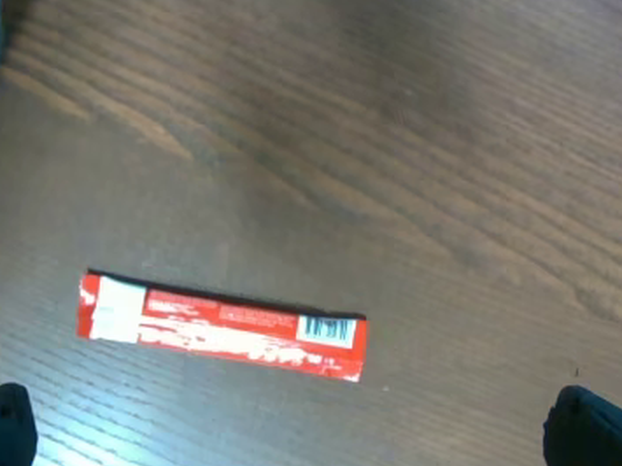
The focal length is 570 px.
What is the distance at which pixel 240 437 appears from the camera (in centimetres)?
31.3

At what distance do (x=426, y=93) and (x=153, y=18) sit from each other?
0.561 ft

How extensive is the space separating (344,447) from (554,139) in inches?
8.94

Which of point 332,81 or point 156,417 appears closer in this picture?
point 156,417

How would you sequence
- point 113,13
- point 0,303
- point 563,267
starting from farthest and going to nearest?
point 563,267, point 113,13, point 0,303

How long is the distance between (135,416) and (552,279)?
255 mm

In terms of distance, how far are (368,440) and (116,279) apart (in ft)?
0.548

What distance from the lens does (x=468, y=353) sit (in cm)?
33.8

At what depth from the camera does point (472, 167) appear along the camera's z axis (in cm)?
35.1

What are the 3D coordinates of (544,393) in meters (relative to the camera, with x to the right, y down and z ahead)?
(0.137, 0.094, 0.342)

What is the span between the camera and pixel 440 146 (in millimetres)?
349

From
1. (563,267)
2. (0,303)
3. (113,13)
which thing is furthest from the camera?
(563,267)

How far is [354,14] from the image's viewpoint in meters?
0.350

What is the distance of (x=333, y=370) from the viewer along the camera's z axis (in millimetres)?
323

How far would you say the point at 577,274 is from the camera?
0.354m

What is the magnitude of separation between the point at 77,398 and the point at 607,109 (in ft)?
1.193

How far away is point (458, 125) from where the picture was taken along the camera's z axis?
1.156 feet

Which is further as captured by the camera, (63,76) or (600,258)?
(600,258)

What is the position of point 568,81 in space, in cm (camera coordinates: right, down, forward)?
(16.5, -9.7, 36.8)

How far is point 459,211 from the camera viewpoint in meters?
0.346

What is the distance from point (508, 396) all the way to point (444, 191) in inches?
4.95

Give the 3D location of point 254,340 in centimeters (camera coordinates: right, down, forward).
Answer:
(-3.1, 6.0, 31.7)

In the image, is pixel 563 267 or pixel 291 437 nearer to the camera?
pixel 291 437
